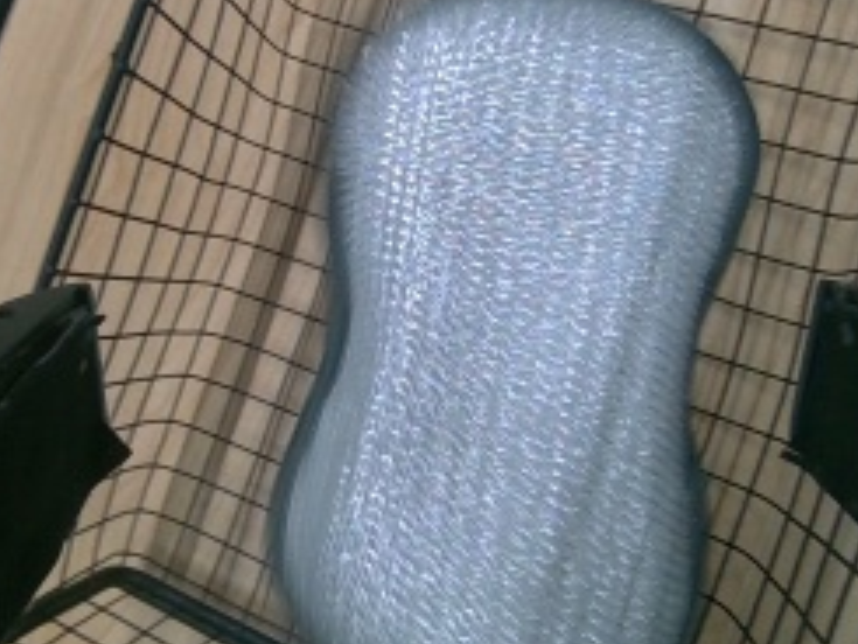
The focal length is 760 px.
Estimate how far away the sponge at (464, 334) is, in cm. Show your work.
True size ≈ 8.2 cm
Edge pixels: (330, 317), (691, 365)
Size in the image = √((691 - 330)² + (365 - 317)²) = 364 px
Distance = focal length · true size / size in the image = 760 · 8.2 / 364 = 17.1 cm
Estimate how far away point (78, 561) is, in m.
0.224
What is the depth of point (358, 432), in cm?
17.6
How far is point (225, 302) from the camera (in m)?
0.219
